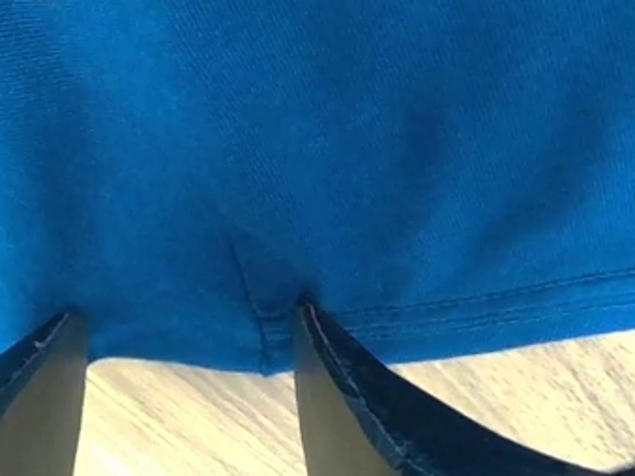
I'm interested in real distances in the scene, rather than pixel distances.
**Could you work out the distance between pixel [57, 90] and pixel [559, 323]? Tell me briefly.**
The distance is about 10.3 centimetres.

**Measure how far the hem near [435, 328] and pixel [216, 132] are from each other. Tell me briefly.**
Roughly 6.0 centimetres.

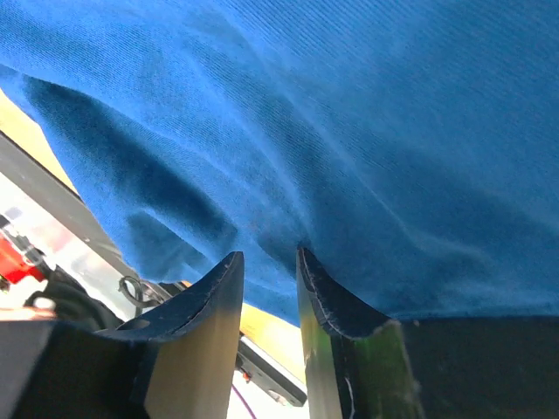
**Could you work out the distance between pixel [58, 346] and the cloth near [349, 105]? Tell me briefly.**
The distance is about 7.7 centimetres.

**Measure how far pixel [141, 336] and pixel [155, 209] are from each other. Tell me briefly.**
Roughly 9.8 centimetres.

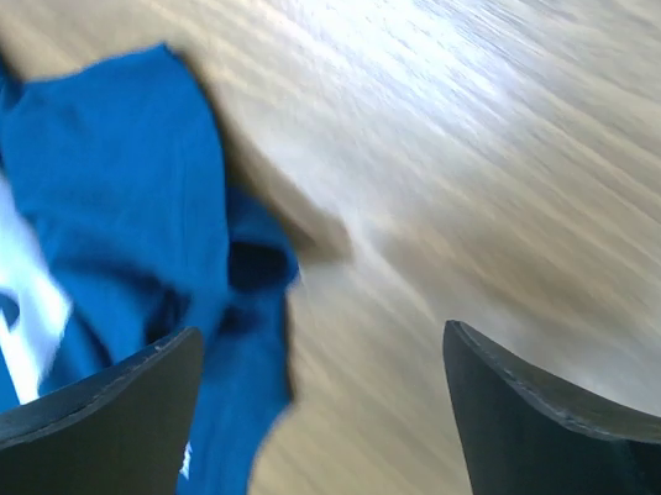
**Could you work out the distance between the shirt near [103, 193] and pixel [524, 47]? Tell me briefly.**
The distance is about 20.1 centimetres.

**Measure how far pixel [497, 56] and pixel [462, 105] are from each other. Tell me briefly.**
Roughly 1.9 centimetres.

